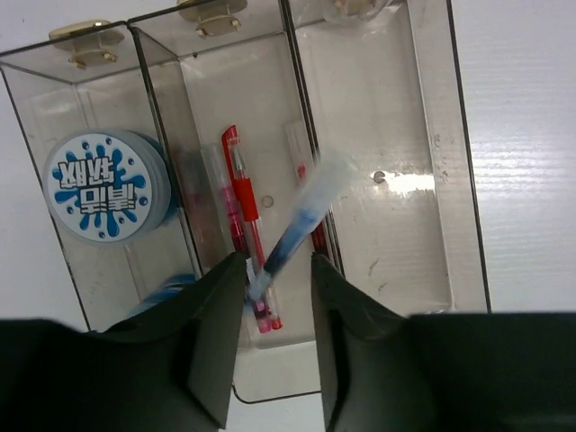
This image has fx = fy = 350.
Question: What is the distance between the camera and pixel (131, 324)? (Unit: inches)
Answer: 2.9

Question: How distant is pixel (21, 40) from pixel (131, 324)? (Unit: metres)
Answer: 0.270

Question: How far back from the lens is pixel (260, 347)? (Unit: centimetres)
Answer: 27.5

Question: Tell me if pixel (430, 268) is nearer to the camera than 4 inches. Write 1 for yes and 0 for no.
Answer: 0

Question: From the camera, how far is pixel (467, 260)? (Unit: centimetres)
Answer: 25.2

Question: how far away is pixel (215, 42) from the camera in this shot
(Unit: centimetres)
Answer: 22.6

